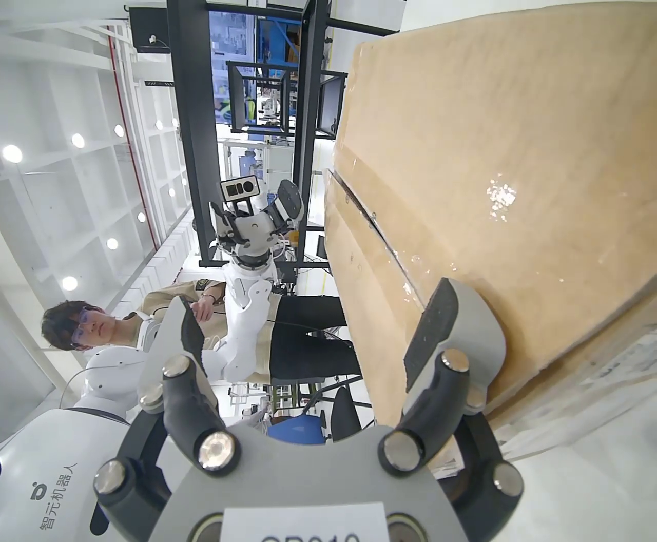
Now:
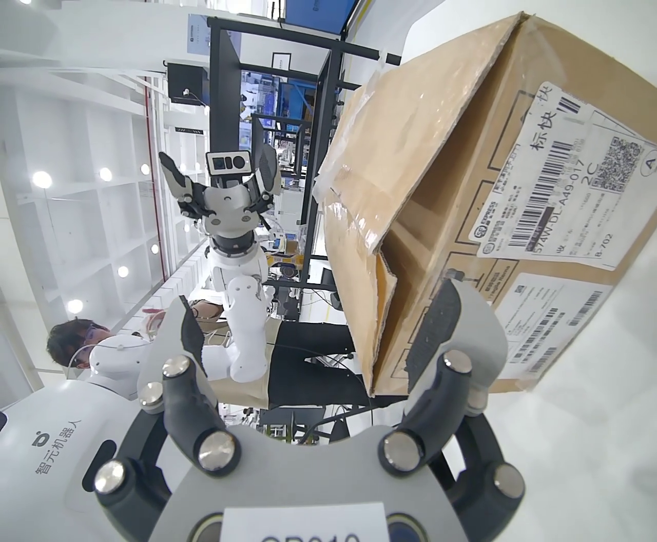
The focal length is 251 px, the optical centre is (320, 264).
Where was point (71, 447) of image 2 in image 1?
[72, 496]
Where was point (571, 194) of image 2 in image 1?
out of view
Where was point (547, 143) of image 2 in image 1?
out of view
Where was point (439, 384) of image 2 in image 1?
on the gripper
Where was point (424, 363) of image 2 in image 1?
on the gripper
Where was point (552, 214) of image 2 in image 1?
out of view
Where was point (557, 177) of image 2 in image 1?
out of view
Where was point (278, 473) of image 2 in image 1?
on the gripper
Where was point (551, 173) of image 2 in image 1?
out of view
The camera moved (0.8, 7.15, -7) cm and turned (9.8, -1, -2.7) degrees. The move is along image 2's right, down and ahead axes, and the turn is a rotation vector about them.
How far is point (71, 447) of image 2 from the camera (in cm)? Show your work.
Same point in image 1: (72, 496)
Lens distortion: too large to triangulate
Depth by eye ≈ 29.1 cm
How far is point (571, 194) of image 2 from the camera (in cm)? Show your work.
Same point in image 1: out of view, so can't triangulate
Depth by eye ≈ 12.7 cm
